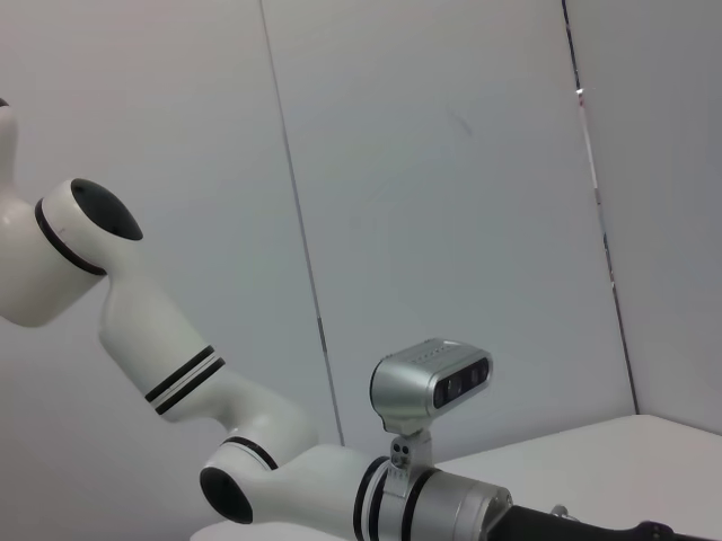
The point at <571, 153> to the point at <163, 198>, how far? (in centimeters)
Around 56.4 cm.
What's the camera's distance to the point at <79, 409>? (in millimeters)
Approximately 860 mm.
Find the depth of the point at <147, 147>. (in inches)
Roughly 34.7 in from the viewpoint.
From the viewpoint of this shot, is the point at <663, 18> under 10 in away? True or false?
False
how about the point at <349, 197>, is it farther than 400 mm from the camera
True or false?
True
